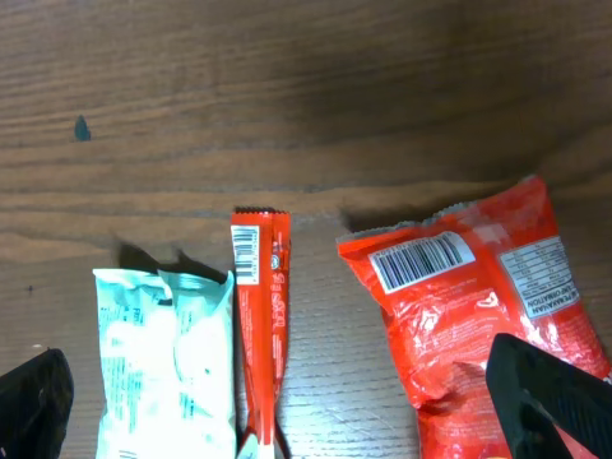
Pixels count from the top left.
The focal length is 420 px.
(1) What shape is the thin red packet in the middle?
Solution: Long and narrow, like a stick
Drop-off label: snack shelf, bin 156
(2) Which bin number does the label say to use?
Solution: Bin 156
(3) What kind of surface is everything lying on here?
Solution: Everything is lying on a dark brown surface with a wood grain.
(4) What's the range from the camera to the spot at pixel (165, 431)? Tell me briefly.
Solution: Depth: 0.210 m.
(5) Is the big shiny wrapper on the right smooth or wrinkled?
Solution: It is wrinkled, with creases across its surface.
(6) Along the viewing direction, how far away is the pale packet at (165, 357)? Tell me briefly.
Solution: Looks like 0.211 m.
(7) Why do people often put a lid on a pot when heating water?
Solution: A lid keeps the heat in so the water boils faster.
